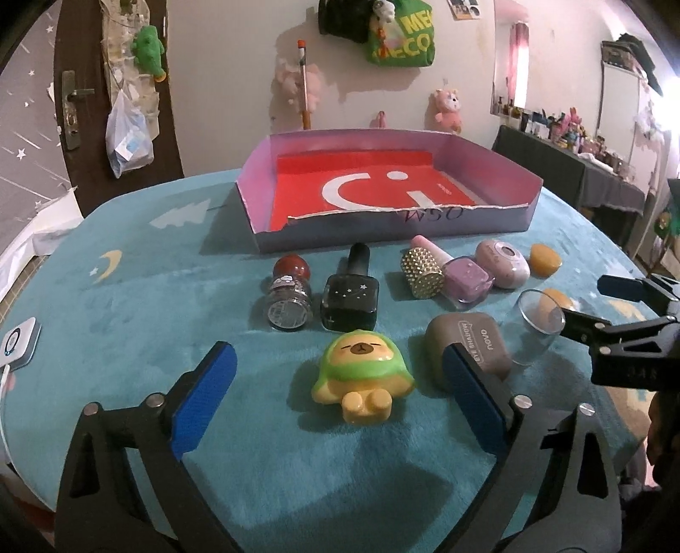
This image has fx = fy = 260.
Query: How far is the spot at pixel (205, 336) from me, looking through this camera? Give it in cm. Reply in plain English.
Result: Somewhere near 15.6 centimeters.
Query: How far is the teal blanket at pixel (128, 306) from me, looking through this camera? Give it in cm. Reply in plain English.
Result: Somewhere near 17.2 centimeters.
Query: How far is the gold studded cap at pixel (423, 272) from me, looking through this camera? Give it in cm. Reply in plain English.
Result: Somewhere near 17.1 centimeters.
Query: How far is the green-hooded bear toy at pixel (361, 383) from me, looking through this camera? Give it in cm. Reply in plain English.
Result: Somewhere near 10.2 centimeters.
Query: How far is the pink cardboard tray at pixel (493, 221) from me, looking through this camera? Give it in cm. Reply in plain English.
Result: Somewhere near 23.3 centimeters.
